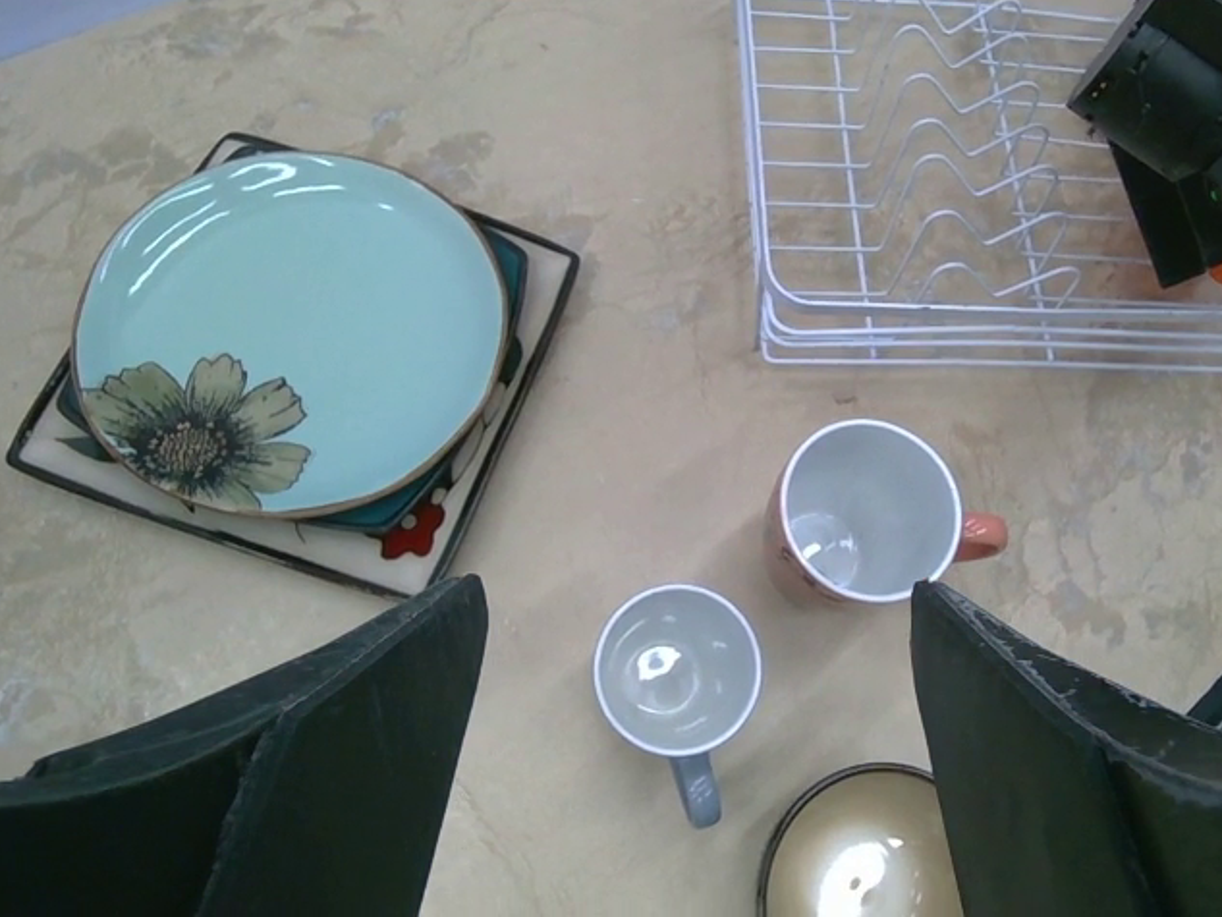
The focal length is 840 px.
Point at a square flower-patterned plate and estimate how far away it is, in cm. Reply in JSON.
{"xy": [427, 533], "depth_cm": 41.0}
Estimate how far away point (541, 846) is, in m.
0.389
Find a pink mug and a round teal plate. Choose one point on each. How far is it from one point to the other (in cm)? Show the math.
Pink mug: pixel (867, 512), depth ≈ 43.2 cm
Round teal plate: pixel (290, 329), depth ≈ 41.7 cm
Gap across the image ≈ 30.7 cm
Depth gap = 43.2 − 41.7 = 1.5 cm
Distance = √(gap across the image² + depth gap²) = √(30.7² + 1.5²) = 30.7 cm
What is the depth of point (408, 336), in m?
0.420
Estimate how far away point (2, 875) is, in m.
0.051
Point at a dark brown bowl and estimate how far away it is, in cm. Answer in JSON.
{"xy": [858, 863], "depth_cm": 40.1}
